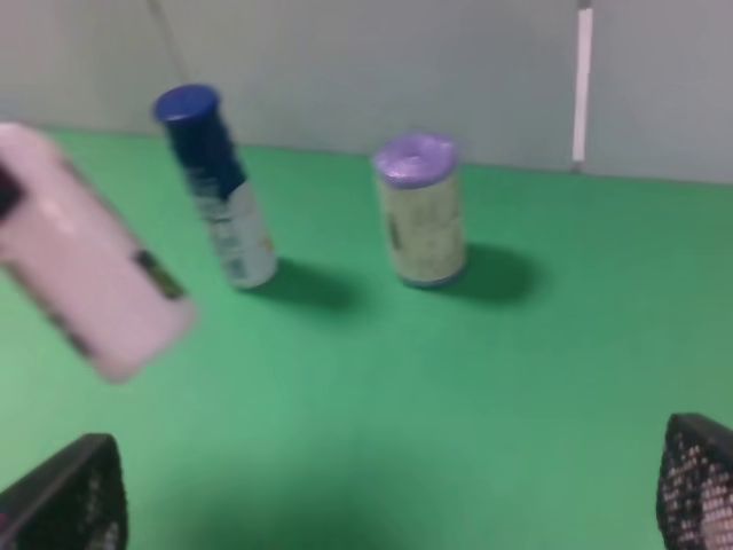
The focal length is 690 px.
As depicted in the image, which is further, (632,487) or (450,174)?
(450,174)

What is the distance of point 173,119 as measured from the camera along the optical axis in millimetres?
450

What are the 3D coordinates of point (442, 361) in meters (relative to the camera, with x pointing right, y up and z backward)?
(0.057, -0.059, -0.493)

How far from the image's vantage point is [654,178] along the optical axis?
0.610 m

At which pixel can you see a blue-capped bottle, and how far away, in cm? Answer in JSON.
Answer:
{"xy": [212, 185], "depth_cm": 49.5}

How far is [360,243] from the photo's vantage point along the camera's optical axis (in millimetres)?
598

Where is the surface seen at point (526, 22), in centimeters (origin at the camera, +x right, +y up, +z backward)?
(12.8, 20.2, -54.6)

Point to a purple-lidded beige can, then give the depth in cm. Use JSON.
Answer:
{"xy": [420, 206], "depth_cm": 49.2}

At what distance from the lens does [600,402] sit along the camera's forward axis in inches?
17.78

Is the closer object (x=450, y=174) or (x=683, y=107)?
(x=450, y=174)

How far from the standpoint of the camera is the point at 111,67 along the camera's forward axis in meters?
0.725

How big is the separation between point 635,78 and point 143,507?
481 mm

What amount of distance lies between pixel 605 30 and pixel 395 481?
371mm

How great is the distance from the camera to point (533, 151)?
633 millimetres

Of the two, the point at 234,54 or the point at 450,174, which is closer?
the point at 450,174

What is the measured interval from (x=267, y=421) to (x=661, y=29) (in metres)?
0.406

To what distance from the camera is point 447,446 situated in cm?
44.2

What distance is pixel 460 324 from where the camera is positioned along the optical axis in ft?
1.693

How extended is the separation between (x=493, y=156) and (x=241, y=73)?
0.841 feet
